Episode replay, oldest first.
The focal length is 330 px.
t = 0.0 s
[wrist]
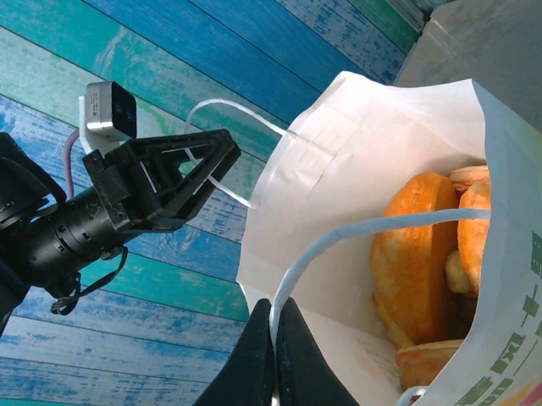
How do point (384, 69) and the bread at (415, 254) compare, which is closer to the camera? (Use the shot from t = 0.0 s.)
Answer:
the bread at (415, 254)
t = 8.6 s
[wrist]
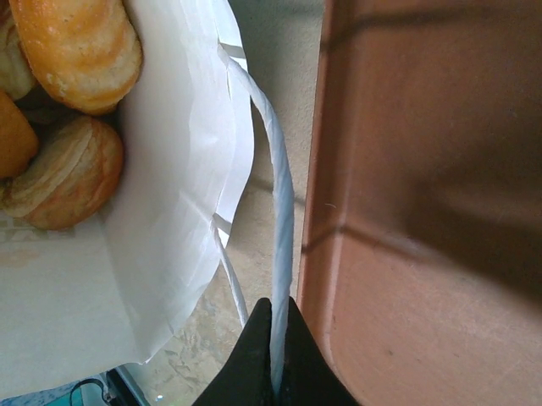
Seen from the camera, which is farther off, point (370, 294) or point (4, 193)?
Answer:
point (4, 193)
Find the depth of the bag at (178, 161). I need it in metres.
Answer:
0.17 meters
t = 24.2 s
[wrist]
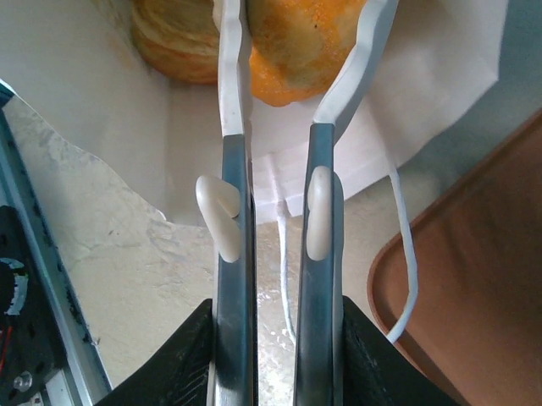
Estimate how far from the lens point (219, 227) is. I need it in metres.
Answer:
0.08 meters
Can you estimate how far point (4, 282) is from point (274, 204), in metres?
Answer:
0.26 meters
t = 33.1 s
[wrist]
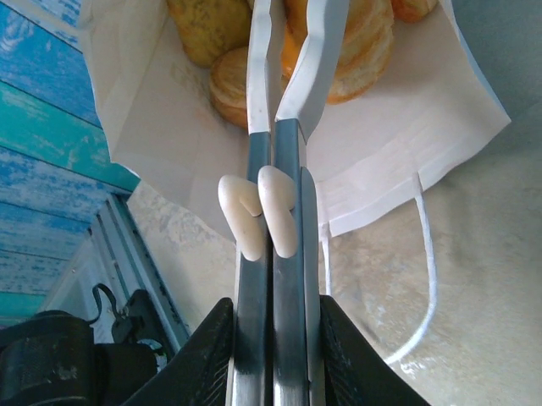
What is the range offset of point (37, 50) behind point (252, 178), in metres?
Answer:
0.30 meters
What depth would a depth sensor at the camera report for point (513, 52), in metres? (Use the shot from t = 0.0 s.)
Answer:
0.43 meters
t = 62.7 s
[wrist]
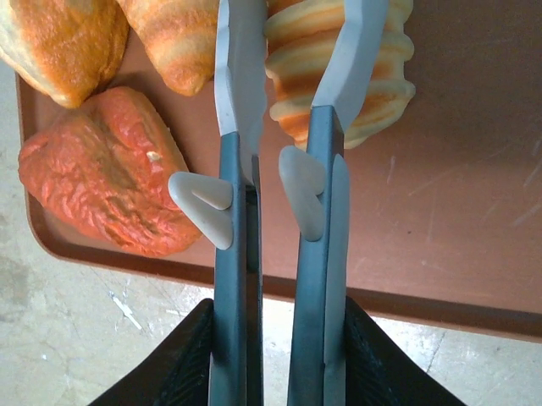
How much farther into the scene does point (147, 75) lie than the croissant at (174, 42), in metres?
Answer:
0.04 meters
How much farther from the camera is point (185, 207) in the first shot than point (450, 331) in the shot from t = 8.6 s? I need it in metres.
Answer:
0.19 meters
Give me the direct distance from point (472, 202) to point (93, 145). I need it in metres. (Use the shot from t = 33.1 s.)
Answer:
0.50 meters
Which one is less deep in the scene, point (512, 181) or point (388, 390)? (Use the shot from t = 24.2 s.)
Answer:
point (388, 390)
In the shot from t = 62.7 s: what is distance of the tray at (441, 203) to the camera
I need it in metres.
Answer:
0.17 meters
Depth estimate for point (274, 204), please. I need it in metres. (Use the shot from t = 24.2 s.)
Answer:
0.24 meters
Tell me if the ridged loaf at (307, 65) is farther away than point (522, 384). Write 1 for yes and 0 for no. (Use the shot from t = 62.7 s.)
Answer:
0
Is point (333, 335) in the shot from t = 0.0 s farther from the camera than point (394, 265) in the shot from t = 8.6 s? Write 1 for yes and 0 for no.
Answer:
1
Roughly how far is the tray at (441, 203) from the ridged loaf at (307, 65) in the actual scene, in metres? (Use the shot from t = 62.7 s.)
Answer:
0.10 meters
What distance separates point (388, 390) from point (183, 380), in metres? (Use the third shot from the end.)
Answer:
0.04 meters
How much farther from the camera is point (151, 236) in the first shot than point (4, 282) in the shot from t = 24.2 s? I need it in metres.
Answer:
0.28 meters
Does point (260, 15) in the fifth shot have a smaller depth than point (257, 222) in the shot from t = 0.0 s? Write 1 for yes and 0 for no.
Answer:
1
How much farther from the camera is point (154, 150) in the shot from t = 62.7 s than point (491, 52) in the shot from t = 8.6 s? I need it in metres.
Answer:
0.11 meters
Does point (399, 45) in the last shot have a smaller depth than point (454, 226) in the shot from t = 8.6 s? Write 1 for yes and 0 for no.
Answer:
0
